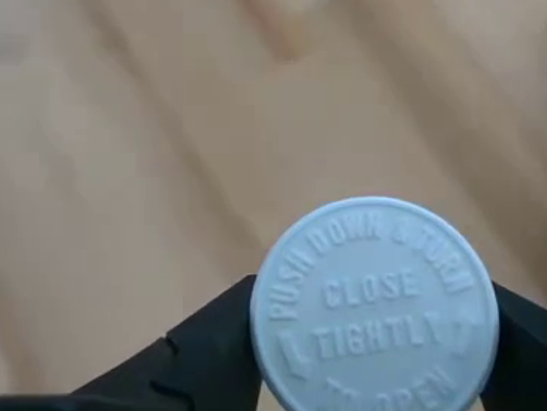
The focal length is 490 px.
Input: Of the two, the surface at [381, 320] and the surface at [436, 18], which one is farther back? Reply in plain English.
Output: I think the surface at [436, 18].
Input: Tell me the distance between the surface at [277, 282] and the white cap at [373, 317]. Report lengths in inches. Reply in plain English.
Output: Best guess: 0.7 in.
Input: The white cap at [373, 317] — depth? Report lengths in inches. Reply in plain English.
Output: Its depth is about 3.4 in.
Input: If I'm looking through this camera, how far away is the surface at [528, 81]? Report lengths in inches. Reply in plain English.
Output: Somewhere near 10.4 in.
Input: Is it the surface at [436, 158] or the surface at [334, 233] that's farther from the camera? Reply in plain English.
Output: The surface at [436, 158], I'd say.
Input: I'd like the distance from the camera to the surface at [360, 398]. Report lengths in inches. Reply in plain English.
Output: The surface at [360, 398] sits about 3.2 in away.
